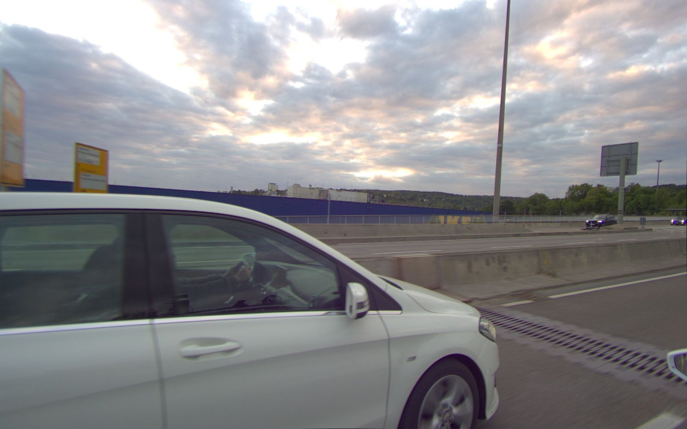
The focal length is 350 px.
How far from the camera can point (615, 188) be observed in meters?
34.9

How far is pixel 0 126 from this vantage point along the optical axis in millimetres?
10828

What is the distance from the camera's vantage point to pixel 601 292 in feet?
24.2

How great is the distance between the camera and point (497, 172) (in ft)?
153

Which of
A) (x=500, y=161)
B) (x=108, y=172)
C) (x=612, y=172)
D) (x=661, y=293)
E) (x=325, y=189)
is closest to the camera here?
(x=661, y=293)

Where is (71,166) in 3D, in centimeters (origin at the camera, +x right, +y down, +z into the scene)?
(-1731, -307, 2221)

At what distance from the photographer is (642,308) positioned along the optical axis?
239 inches

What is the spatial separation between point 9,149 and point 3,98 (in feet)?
5.69

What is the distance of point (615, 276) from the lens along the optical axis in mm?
9243

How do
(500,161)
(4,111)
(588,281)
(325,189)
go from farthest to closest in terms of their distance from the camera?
(325,189), (500,161), (4,111), (588,281)

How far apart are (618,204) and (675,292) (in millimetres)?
33233

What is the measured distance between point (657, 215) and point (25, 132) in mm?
96786

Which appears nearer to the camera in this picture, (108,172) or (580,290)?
(580,290)

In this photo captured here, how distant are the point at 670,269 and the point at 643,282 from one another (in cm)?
373

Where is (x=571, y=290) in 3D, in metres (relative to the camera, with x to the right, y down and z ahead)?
(4.84, 1.51, 7.58)

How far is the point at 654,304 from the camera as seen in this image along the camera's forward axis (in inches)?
249

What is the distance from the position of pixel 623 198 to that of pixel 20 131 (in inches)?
1746

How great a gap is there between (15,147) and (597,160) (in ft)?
145

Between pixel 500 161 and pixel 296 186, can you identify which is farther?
pixel 296 186

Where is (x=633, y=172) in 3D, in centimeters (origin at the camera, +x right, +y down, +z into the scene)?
(2766, -412, 3397)

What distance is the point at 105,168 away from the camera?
80.2 ft

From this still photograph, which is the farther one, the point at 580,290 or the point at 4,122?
the point at 4,122

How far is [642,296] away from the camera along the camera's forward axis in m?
7.06
